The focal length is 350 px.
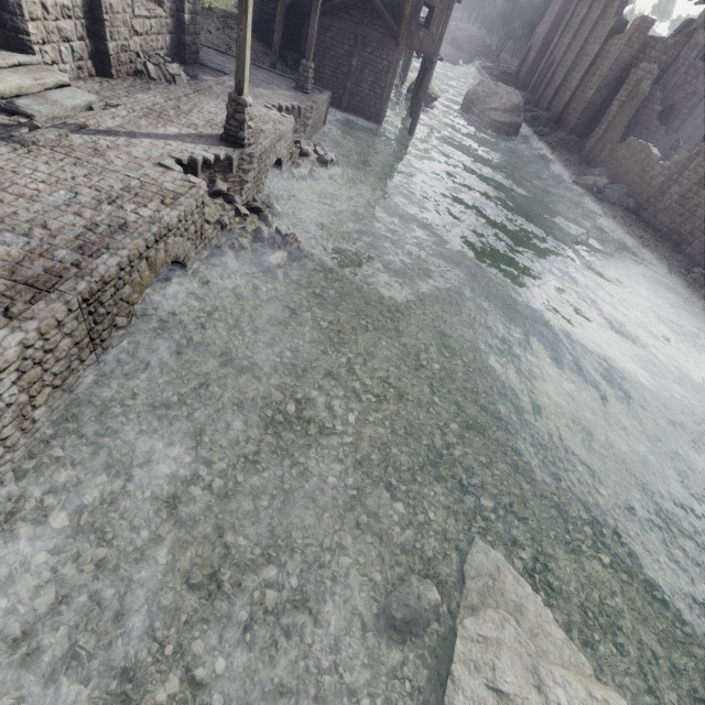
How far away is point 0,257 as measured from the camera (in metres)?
5.41

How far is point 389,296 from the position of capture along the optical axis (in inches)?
445

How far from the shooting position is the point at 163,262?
7.26m

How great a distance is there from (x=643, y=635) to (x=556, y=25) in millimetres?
68608

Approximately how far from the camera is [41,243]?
230 inches

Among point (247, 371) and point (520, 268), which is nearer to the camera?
point (247, 371)

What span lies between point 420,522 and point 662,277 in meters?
21.5

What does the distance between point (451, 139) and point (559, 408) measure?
27732mm

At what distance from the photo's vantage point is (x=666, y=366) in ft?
45.0

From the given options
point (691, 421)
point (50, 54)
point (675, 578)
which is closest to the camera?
point (675, 578)

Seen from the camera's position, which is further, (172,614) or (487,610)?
(487,610)

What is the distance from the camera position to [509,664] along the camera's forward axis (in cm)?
512

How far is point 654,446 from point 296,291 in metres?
11.3

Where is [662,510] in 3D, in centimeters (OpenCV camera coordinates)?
(768, 391, 873)

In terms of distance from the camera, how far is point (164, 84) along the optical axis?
42.4ft

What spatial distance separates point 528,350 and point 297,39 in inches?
1182

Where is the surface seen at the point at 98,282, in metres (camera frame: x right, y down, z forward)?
(-4.01, -1.11, 5.57)

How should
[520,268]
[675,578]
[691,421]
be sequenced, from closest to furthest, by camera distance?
[675,578] < [691,421] < [520,268]

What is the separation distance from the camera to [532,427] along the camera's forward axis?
368 inches

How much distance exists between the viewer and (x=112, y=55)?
452 inches

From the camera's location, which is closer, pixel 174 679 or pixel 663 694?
pixel 174 679

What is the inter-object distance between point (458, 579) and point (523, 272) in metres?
13.7

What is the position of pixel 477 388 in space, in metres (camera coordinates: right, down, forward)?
(3.45, 0.99, 9.73)
